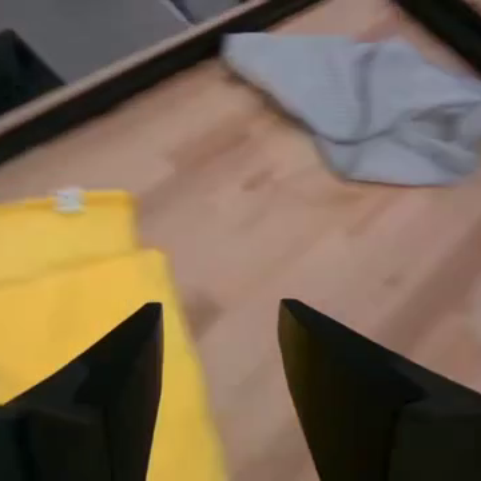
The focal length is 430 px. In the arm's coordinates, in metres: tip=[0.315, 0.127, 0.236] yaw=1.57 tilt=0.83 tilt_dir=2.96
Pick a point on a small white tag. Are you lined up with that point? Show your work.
Small white tag: at (70, 195)
Where the gripper would land, going straight down: (129, 411)
Error right in the image ≈ -0.062 m
Error up in the image ≈ 0.171 m
Image right, in the arm's axes = (cos(yaw), sin(yaw)) = (cos(1.57), sin(1.57)) = (0.001, 1.000)
Image up, in the arm's axes = (-sin(yaw), cos(yaw)) = (-1.000, 0.001)
Move = error right × image right + error up × image up = -0.062 × (0.001, 1.000) + 0.171 × (-1.000, 0.001) = (-0.171, -0.062) m
New position = tip + move = (0.315, 0.127) + (-0.171, -0.062) = (0.144, 0.065) m
Distance to move = √((-0.171)² + (-0.062)²) = 0.182 m
Lined up (within 0.02 m)? 0.182 ≥ 0.02, so no
